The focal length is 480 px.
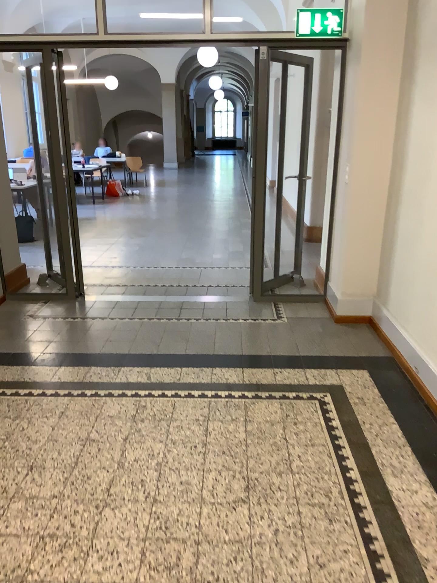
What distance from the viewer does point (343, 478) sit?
2.18 m

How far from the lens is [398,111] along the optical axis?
11.0ft

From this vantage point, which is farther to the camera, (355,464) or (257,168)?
(257,168)

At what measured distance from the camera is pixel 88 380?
3037 mm

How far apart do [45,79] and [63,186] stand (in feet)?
3.06

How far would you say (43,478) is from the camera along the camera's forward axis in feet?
7.13

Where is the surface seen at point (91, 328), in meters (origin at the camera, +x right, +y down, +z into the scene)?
(-0.99, 0.34, 3.81)

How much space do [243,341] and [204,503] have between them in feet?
5.35

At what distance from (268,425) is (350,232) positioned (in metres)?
1.82

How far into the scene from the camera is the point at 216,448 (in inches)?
94.4

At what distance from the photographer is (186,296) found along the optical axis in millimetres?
4516

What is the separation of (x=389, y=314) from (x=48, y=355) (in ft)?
8.04

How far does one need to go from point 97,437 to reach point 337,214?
2.63m

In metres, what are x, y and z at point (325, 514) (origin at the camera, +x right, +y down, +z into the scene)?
(0.44, 0.93, 1.98)

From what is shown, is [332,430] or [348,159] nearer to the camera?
[332,430]

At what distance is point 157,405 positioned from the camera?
2.77 m

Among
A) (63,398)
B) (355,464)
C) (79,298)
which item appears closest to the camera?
(355,464)

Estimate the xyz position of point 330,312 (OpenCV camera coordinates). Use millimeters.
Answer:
(957, 229, 4125)

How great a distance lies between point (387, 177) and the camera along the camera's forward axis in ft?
11.8

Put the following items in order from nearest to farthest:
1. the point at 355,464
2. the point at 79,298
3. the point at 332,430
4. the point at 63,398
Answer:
the point at 355,464 → the point at 332,430 → the point at 63,398 → the point at 79,298

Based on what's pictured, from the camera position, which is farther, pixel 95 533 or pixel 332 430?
pixel 332 430

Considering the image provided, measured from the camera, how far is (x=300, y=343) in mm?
3533

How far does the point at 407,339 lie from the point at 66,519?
7.48 feet
